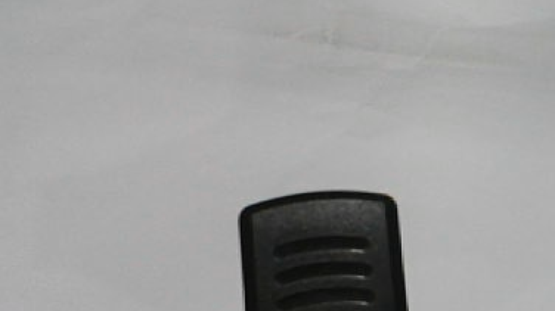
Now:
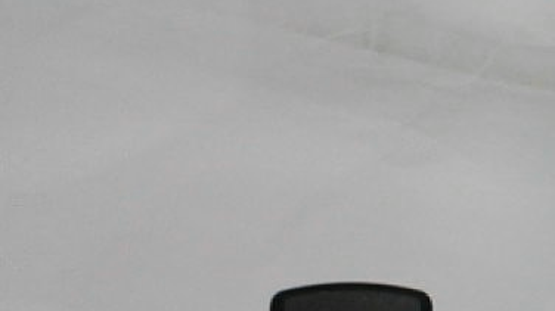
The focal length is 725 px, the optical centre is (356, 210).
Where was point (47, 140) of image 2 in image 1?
[61, 143]
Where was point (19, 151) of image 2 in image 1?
[38, 154]
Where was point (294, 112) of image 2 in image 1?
[267, 101]
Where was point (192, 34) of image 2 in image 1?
[175, 45]
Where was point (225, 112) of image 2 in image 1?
[208, 106]
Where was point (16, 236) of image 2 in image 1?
[42, 222]
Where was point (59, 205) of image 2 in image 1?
[76, 194]
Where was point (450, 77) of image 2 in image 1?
[399, 59]
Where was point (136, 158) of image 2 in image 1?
[137, 151]
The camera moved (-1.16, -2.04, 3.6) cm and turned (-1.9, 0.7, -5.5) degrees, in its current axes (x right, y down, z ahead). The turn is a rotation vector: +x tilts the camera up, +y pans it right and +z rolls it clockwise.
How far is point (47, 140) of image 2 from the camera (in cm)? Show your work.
In image 1: (61, 143)
Lens distortion: small
Corrected for the turn = (61, 143) rotated by (1.9, -0.7, 5.5) degrees = (58, 90)
Shift in y = 90 − 140 = -50 px
Pixels from centre = 90 − 210 = -120 px
Depth = (focal length × move down − pixels from centre × move ahead) ÷ shift = (725 × (-2.04) − (-120) × 3.6) ÷ (-50) = (-1479 − (-432)) ÷ (-50) = -1047 ÷ (-50) = 20.9 cm
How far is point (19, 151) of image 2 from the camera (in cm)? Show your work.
In image 1: (38, 154)
Lens distortion: small
Corrected for the turn = (38, 154) rotated by (1.9, -0.7, 5.5) degrees = (34, 98)
Shift in y = 98 − 151 = -53 px
Pixels from centre = 98 − 210 = -112 px
Depth = (focal length × move down − pixels from centre × move ahead) ÷ shift = (725 × (-2.04) − (-112) × 3.6) ÷ (-53) = (-1479 − (-403.2)) ÷ (-53) = -1075.8 ÷ (-53) = 20.3 cm
